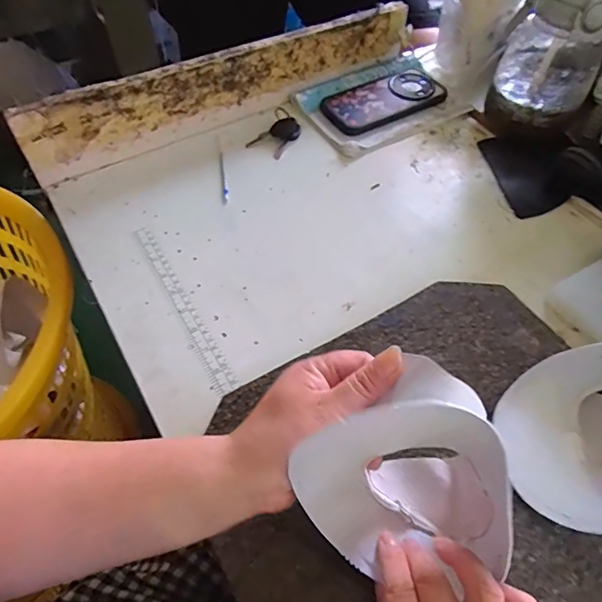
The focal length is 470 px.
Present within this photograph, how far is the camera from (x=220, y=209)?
54.2 centimetres

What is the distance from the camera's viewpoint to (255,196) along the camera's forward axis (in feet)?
1.810

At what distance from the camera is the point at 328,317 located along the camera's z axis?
18.10 inches

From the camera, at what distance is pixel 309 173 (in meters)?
0.573

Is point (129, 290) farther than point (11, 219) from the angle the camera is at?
No

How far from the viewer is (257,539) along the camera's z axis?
335 millimetres

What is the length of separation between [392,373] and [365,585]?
151 mm

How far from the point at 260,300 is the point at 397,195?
21.4 centimetres

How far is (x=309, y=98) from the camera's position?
0.643 meters

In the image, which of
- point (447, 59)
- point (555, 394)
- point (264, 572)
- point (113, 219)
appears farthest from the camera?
point (447, 59)

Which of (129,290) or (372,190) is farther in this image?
(372,190)

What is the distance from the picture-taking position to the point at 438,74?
0.679m

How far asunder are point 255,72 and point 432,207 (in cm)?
27.9

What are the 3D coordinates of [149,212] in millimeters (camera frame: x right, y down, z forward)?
(-172, -100, 536)

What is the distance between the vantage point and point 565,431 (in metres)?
0.363

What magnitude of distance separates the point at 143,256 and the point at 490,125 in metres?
0.465

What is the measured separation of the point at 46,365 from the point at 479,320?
416 millimetres

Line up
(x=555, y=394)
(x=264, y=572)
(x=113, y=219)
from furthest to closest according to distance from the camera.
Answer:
1. (x=113, y=219)
2. (x=555, y=394)
3. (x=264, y=572)

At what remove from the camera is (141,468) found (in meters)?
0.287

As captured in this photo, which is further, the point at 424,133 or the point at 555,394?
the point at 424,133

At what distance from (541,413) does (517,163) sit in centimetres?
34.4

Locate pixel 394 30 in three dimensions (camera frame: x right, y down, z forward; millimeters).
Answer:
(130, -373, 653)

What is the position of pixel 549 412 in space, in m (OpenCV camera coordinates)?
(0.194, 0.087, 0.370)
